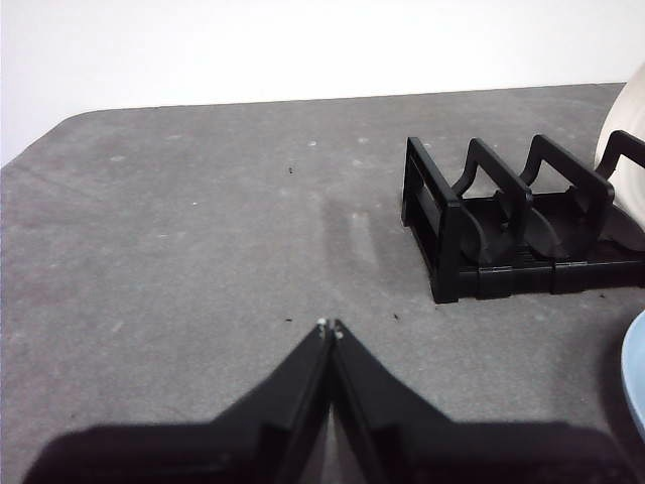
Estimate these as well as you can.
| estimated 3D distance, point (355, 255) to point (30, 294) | 0.241 metres |
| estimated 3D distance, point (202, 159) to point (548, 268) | 0.391 metres |
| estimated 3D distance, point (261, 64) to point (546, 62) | 0.466 metres |
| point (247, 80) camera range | 0.728 metres |
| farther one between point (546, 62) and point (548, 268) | point (546, 62) |
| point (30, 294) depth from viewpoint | 0.333 metres |
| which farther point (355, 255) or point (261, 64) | point (261, 64) |
